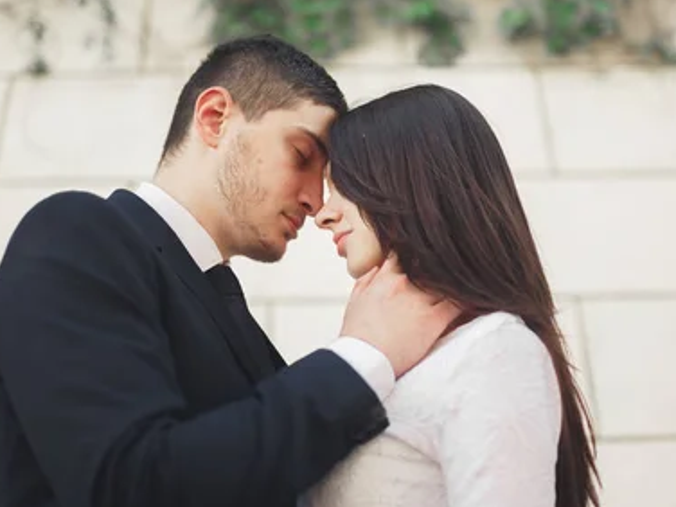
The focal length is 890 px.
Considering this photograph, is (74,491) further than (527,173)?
No

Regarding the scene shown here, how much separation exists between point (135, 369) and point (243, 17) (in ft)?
7.47

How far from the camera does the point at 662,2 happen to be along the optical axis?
328 cm

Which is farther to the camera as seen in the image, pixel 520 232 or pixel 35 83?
pixel 35 83

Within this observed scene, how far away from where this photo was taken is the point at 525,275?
60.8 inches

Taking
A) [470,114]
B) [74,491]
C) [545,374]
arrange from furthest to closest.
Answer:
1. [470,114]
2. [545,374]
3. [74,491]

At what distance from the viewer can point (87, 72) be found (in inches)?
122

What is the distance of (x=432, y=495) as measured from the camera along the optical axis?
1347mm

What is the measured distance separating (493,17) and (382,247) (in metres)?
1.95

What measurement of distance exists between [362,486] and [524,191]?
6.05ft

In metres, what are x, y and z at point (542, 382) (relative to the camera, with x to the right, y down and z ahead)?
(0.31, 0.19, 1.34)

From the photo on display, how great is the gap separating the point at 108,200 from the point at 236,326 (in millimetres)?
293

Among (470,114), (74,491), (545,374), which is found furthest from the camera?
(470,114)

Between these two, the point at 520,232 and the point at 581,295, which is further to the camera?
the point at 581,295

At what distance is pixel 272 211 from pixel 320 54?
5.09 ft

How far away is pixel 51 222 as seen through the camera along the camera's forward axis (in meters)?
1.29

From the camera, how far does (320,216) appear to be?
64.3 inches

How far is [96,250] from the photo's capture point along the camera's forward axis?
1.26m

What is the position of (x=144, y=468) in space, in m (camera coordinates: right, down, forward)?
(-0.23, 0.26, 1.07)

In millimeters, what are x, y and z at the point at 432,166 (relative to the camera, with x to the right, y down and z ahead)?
(168, -156, 1572)

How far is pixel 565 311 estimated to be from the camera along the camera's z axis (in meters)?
2.83

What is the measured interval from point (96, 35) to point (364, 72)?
0.97 metres

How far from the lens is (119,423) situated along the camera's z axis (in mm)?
1090
